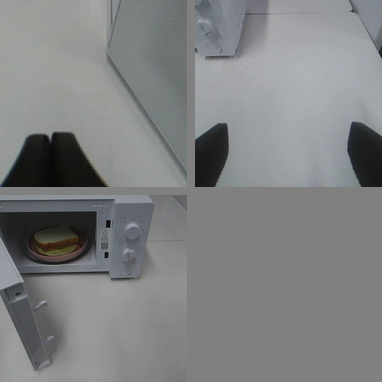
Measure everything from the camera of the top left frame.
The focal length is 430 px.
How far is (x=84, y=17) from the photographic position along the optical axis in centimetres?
47.9

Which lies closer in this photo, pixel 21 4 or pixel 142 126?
pixel 142 126

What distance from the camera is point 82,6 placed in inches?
19.23

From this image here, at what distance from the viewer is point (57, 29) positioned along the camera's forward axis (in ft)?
1.525

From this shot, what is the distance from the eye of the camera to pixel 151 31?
14.10 inches

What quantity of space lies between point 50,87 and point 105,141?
0.251 feet

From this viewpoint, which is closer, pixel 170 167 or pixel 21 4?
pixel 170 167

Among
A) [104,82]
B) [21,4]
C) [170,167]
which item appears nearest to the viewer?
[170,167]

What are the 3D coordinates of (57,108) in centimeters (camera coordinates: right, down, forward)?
(-3.4, 1.4, 41.2)

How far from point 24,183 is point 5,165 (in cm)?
29.3

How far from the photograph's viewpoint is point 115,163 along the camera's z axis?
38.9 centimetres

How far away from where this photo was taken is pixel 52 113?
1.336 ft

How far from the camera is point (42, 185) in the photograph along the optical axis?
0.092 m

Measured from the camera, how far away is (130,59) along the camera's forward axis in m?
0.410

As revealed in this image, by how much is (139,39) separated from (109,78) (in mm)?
72

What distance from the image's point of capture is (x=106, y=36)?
0.468 m

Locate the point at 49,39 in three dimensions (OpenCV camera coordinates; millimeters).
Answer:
(-47, -58, 456)

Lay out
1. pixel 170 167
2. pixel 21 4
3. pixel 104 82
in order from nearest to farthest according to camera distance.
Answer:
pixel 170 167 < pixel 104 82 < pixel 21 4

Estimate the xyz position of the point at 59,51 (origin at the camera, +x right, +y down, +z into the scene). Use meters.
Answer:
(-0.036, -0.044, 0.449)

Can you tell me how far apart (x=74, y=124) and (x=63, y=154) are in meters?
0.299

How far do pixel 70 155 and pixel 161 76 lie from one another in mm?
272

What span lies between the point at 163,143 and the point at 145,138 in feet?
0.056
